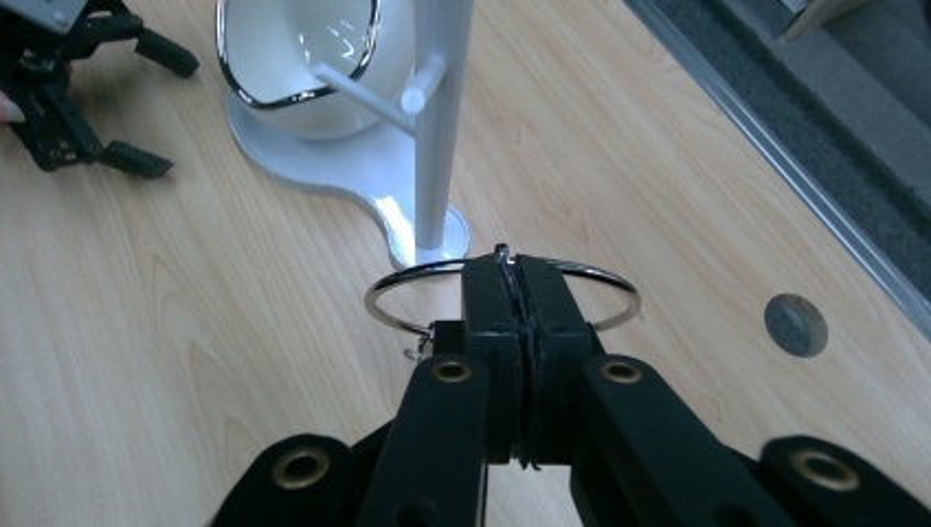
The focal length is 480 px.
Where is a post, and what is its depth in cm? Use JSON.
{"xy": [440, 108], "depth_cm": 19.8}
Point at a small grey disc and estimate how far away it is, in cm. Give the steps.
Location: (795, 326)
Edge pixels: (771, 300), (820, 349)
Span in pixels = sqrt((820 - 771)^2 + (349 - 300)^2) = 69 px
Real span: about 5.0 cm
Distance from the camera = focal length * real span / span in pixels = 480 * 5.0 / 69 = 34.8 cm
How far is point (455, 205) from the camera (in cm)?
37.1
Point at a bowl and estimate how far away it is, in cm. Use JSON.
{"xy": [297, 55], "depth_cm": 36.3}
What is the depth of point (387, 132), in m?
0.373
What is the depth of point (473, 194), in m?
0.376
